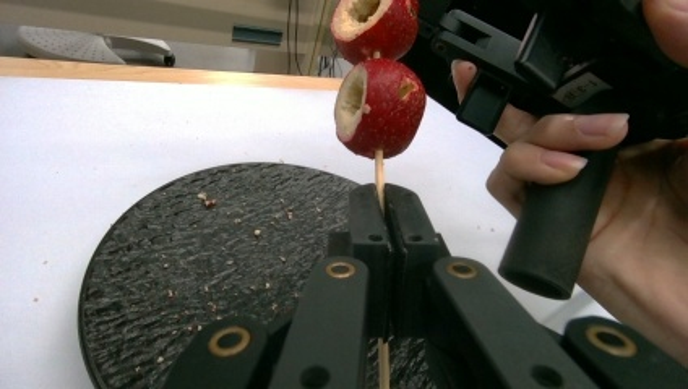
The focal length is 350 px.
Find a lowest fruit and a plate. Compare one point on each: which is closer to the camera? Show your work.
Lowest fruit: pixel (380, 107), depth: about 9.4 cm
Plate: pixel (203, 260), depth: about 20.2 cm
Depths: 9.4 < 20.2
Answer: lowest fruit
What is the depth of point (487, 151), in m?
0.485
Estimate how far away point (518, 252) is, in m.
0.124
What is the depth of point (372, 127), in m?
0.096
